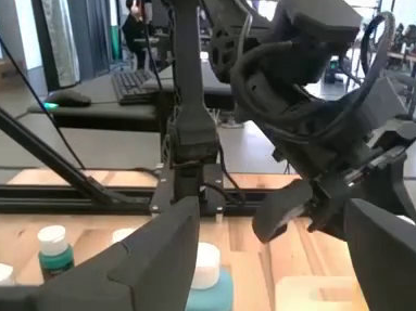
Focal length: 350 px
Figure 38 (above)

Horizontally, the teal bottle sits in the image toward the left.
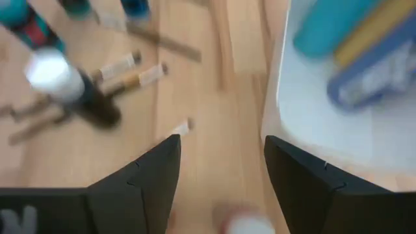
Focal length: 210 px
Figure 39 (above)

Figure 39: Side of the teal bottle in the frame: right.
